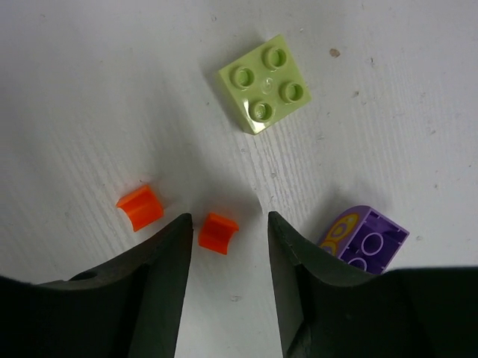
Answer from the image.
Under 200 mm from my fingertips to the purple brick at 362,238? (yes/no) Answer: yes
